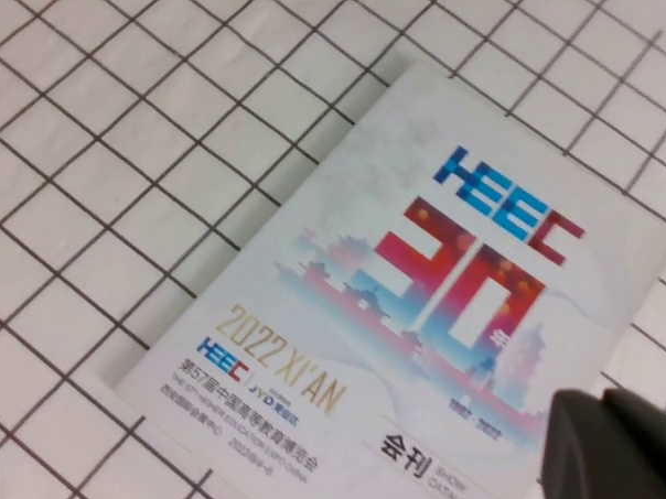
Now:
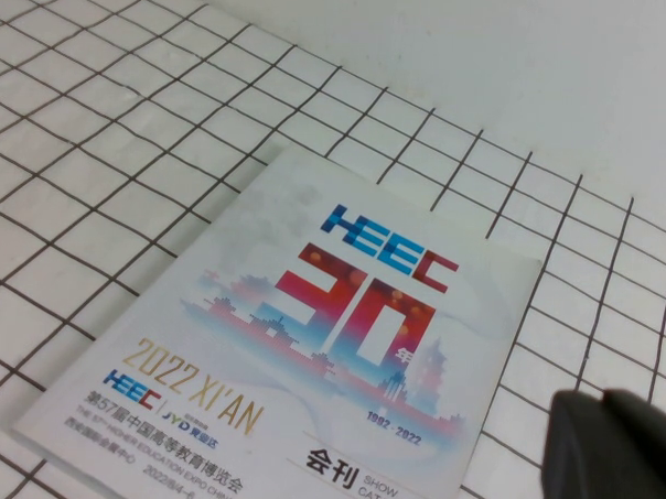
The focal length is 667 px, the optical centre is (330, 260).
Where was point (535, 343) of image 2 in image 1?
[652, 324]
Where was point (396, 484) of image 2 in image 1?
[467, 478]
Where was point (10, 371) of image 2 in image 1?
[115, 324]
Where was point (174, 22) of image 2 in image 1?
out of view
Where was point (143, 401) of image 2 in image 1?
[233, 372]
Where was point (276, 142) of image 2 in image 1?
[401, 52]
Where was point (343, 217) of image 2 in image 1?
[461, 163]
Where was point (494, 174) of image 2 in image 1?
[658, 98]
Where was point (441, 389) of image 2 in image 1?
[534, 383]
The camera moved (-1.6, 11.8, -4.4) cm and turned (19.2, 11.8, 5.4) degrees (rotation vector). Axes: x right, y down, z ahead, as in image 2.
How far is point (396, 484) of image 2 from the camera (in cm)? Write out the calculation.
Same point in image 1: (467, 478)
Lens distortion: small
Corrected for the turn = (467, 478) rotated by (-19.2, -11.8, -5.4) degrees = (374, 747)
Parallax in y = 747 - 484 = 263 px
Pixels from centre = 747 - 260 = 487 px
Depth = (focal length × move down - pixels from centre × move ahead) / parallax = (667 × 11.8 - 487 × (-4.4)) / 263 = (7870.6 - (-2142.8)) / 263 = 10013.4 / 263 = 38.1 cm
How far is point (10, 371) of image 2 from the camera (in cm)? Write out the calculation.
Same point in image 1: (115, 324)
Lens distortion: small
Corrected for the turn = (115, 324) rotated by (-19.2, -11.8, -5.4) degrees = (-64, 620)
Parallax in y = 620 - 371 = 249 px
Pixels from centre = 620 - 260 = 360 px
Depth = (focal length × move down - pixels from centre × move ahead) / parallax = (667 × 11.8 - 360 × (-4.4)) / 249 = (7870.6 - (-1584)) / 249 = 9454.6 / 249 = 38.0 cm
